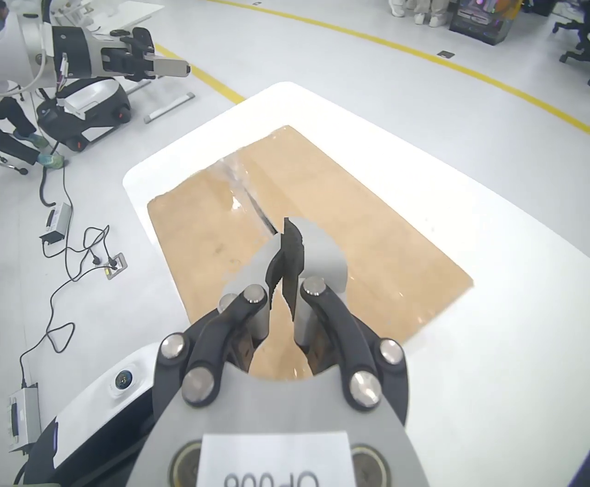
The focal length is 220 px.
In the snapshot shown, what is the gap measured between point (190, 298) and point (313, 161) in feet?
0.721

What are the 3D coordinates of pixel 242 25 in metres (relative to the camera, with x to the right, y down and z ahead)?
(-0.494, -2.553, 2.489)

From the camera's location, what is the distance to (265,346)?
193mm

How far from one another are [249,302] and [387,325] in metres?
0.149

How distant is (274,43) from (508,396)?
294.6 cm

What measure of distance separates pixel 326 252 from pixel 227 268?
0.157 m

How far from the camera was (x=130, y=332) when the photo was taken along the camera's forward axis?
101.0 cm

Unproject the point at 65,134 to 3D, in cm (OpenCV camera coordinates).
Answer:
(-162.7, -77.8, 154.8)

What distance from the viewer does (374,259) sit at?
0.698ft

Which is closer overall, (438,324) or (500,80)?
(438,324)

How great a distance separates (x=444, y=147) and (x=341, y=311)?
5.312 feet

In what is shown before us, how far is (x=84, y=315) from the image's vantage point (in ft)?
3.523

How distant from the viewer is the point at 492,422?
25.4 cm

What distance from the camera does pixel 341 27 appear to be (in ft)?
7.010

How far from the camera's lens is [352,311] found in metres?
0.192

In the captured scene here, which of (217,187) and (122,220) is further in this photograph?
(122,220)

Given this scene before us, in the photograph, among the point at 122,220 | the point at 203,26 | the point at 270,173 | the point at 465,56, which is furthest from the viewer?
the point at 203,26

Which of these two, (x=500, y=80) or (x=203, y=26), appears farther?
(x=203, y=26)

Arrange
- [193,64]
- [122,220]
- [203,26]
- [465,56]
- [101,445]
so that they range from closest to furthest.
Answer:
[101,445]
[122,220]
[465,56]
[193,64]
[203,26]

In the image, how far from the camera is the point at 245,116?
2.077 ft

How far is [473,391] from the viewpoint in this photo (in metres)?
0.275

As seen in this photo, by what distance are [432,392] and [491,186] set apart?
4.321 ft

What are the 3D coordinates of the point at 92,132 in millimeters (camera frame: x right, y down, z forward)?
(-1564, -872, 1731)
